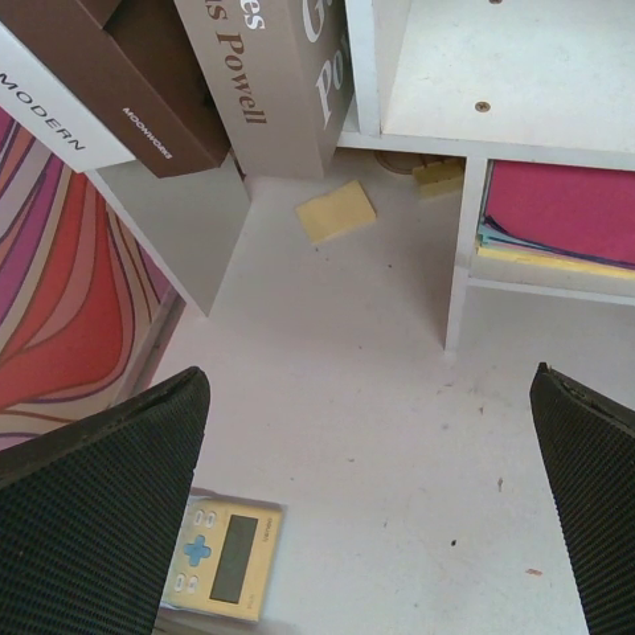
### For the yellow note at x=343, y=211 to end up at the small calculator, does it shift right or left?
Left

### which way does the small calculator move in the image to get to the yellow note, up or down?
Up

